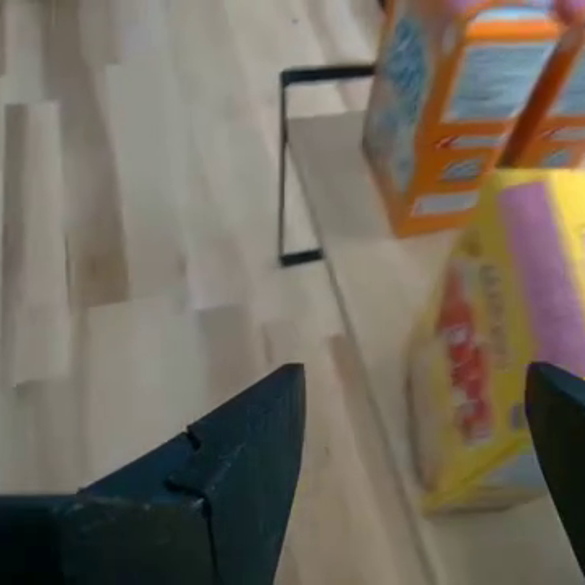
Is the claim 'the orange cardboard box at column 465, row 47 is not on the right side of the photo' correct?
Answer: no
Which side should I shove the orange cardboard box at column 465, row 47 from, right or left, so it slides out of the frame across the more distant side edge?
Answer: right
